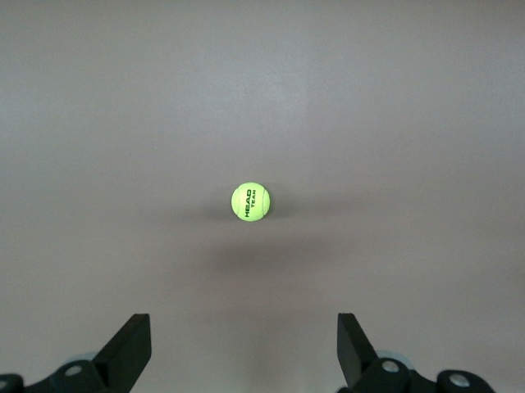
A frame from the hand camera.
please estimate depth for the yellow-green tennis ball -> 520 millimeters
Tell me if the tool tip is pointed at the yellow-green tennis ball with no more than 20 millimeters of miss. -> no
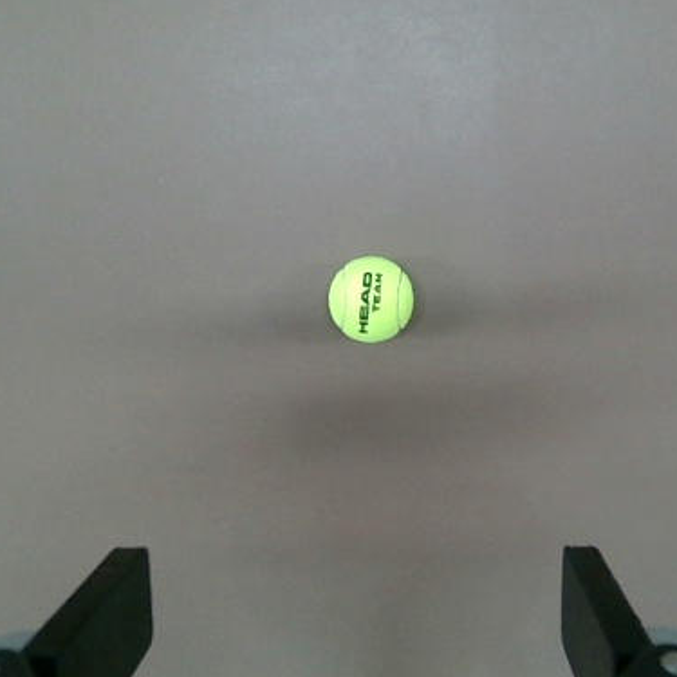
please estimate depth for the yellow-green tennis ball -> 519 millimeters
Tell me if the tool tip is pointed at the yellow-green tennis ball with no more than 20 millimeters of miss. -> no
